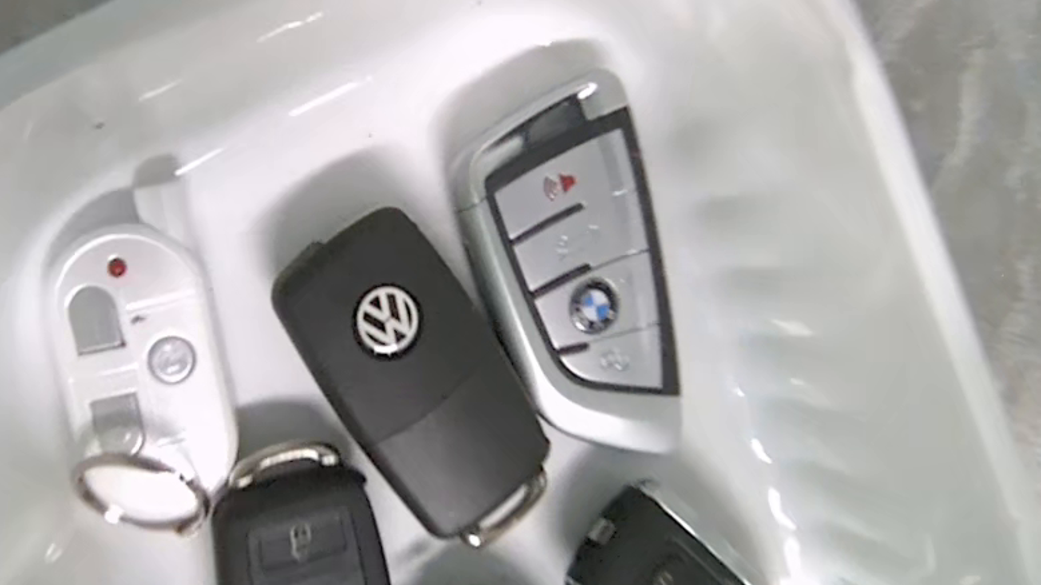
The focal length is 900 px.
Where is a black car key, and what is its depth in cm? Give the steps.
Pixel: (405, 357)
Endpoints: (325, 241), (514, 518)
Apparent span = sqrt((514 - 325)**2 + (518 - 241)**2) = 335 px
True span ~ 6.6 cm
Depth = focal length * true span / apparent span = 900 * 6.6 / 335 = 17.7 cm
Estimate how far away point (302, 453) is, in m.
0.180
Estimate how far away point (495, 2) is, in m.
0.182
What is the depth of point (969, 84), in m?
0.209
